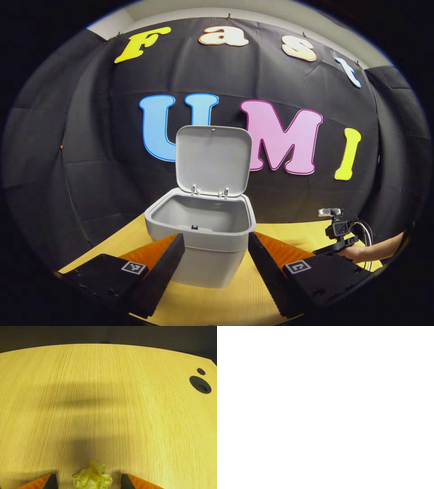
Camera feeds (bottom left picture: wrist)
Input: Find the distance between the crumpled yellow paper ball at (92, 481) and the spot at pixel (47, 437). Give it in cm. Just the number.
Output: 8.5
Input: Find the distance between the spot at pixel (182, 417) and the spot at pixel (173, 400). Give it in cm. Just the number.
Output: 3.9
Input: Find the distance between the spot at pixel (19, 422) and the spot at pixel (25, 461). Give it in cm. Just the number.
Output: 6.7
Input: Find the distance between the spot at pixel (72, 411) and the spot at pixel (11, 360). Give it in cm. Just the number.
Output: 23.8
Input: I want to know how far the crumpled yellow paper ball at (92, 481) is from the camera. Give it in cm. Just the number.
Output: 12.9
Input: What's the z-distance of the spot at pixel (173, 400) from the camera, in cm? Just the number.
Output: 23.6
